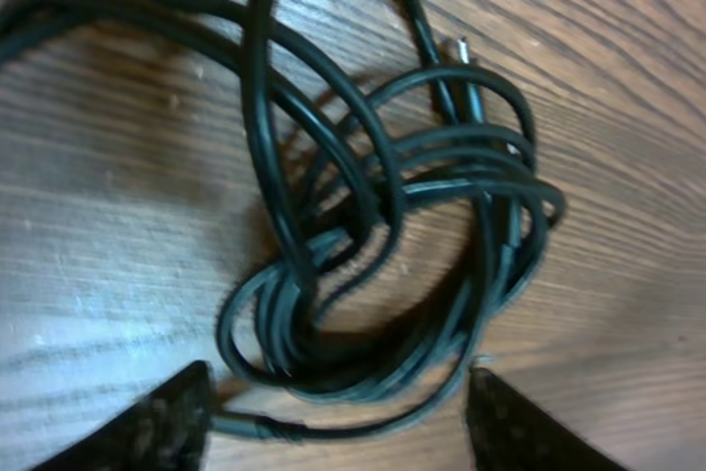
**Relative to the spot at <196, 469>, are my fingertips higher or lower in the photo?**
Higher

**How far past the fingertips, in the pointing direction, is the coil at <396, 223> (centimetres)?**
3.7 cm

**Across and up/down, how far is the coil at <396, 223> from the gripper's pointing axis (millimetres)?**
Right by 15 mm and up by 24 mm

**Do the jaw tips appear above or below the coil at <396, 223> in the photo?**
Below

